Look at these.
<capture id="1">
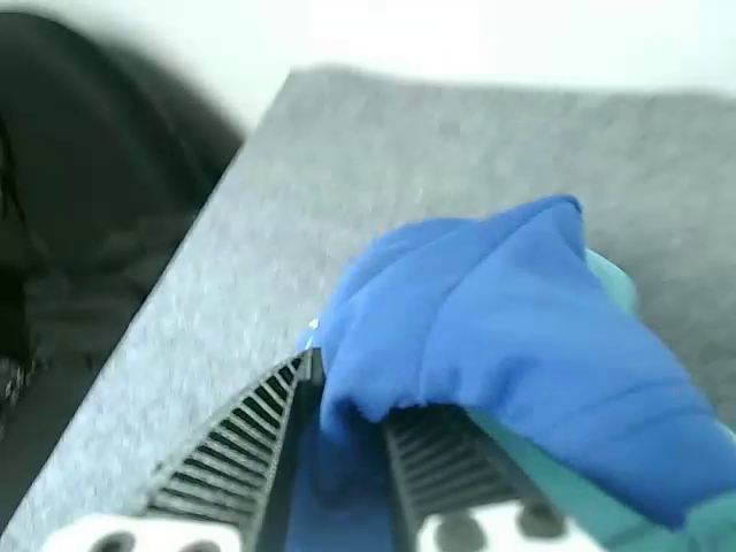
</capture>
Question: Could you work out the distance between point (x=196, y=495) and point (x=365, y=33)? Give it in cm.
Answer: 46.6 cm.

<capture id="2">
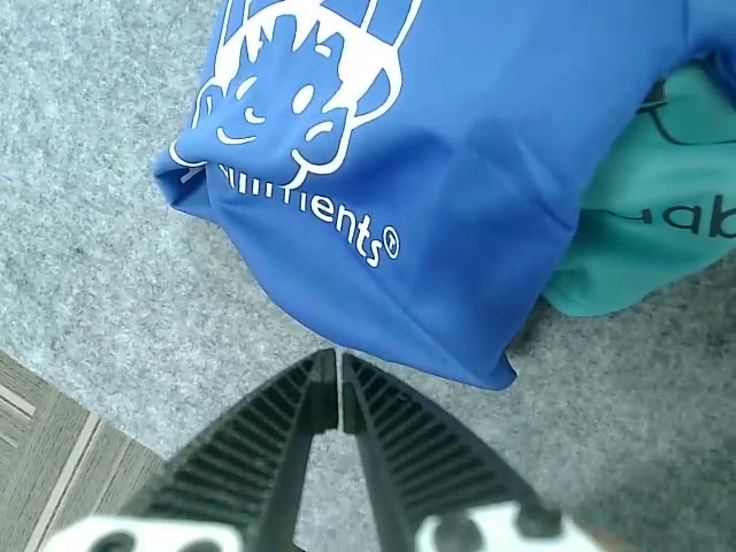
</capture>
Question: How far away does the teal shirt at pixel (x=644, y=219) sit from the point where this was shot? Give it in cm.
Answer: 19.2 cm.

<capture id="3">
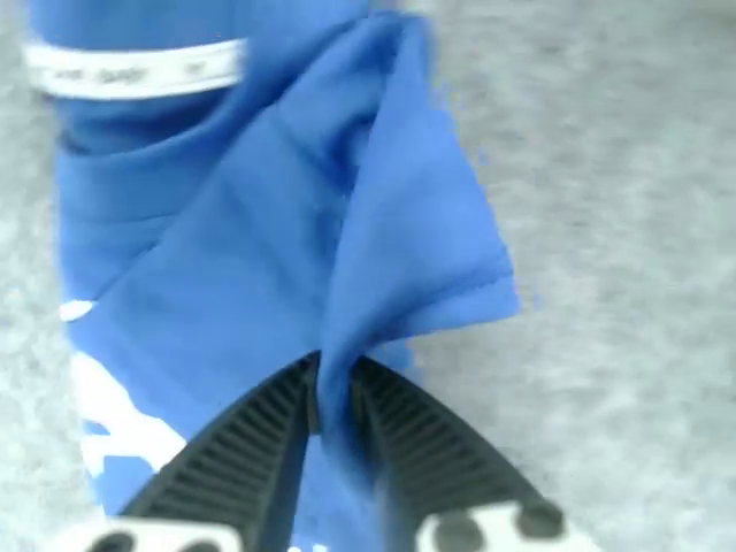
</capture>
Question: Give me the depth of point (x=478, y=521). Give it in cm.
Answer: 7.5 cm.

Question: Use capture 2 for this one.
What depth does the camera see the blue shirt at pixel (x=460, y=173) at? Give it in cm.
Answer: 14.2 cm.

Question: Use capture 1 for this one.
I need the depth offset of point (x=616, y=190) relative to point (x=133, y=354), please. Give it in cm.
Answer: -6.4 cm.

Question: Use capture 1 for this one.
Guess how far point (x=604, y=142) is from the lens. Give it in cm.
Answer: 40.1 cm.

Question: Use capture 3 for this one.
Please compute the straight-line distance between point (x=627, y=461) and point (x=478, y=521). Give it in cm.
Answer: 12.4 cm.

